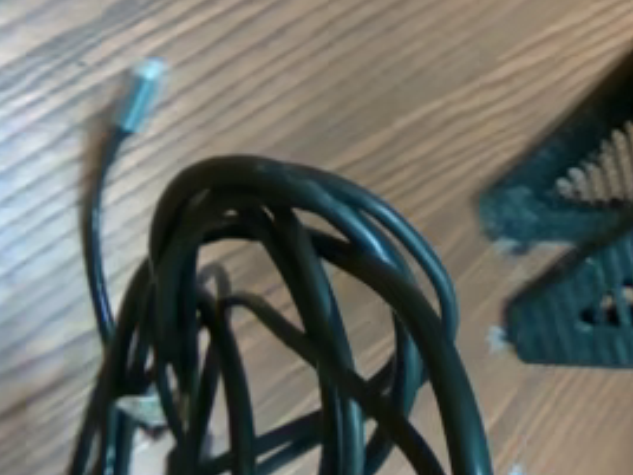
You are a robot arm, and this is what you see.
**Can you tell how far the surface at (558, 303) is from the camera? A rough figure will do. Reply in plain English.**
Estimated at 151 millimetres.

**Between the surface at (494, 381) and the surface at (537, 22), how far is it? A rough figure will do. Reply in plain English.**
Roughly 231 millimetres.

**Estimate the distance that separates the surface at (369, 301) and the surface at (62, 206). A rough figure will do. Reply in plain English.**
Just about 144 millimetres.

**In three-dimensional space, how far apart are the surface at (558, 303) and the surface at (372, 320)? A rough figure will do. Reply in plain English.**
Close to 235 millimetres.

